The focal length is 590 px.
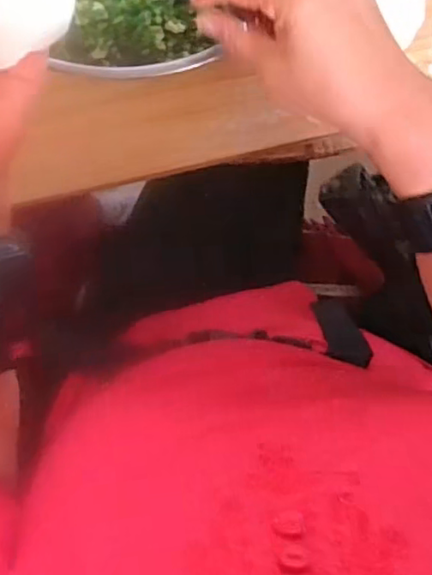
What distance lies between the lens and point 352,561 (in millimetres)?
247

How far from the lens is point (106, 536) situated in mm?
247

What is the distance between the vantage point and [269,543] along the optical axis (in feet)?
0.829

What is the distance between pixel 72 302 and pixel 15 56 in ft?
1.005

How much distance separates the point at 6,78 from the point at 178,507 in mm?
227

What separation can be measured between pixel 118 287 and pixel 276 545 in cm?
37.7

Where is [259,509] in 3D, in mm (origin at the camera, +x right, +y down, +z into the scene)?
(19, 97, 269)

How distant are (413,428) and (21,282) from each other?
22.9 cm

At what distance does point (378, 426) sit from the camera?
34.1 cm

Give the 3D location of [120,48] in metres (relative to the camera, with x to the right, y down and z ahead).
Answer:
(-0.065, -0.163, 0.394)

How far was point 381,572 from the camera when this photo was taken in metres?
0.240

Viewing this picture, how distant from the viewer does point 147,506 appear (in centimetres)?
26.4

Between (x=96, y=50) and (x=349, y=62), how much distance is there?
0.180m

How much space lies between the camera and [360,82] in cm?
29.7

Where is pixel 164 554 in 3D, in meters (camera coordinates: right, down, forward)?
(-0.021, 0.105, 0.242)

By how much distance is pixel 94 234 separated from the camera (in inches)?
22.84

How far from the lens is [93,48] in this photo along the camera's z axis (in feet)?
1.271
